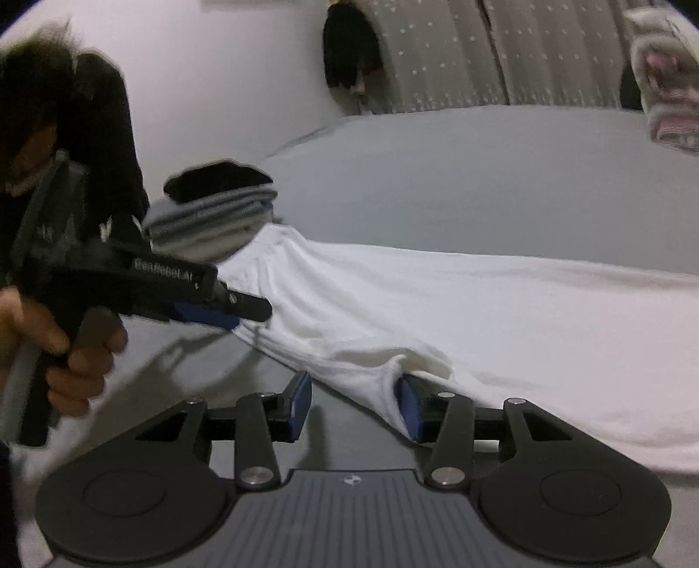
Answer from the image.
lens-to-point (x=393, y=307) distance:
21.4 cm
point (x=343, y=81) vs point (x=117, y=418) nearer camera:
point (x=117, y=418)
far object point (x=250, y=253) vs point (x=469, y=350):
point (x=250, y=253)
point (x=117, y=418) / point (x=393, y=307) distance:
23.9 cm
camera-to-point (x=490, y=66) distance:
162.7 cm
distance point (x=490, y=66) to point (x=343, y=81):
114.4 cm
point (x=415, y=407) range from camera:
9.7 cm
direct distance point (x=469, y=350)–point (x=415, y=407):
8.1 cm
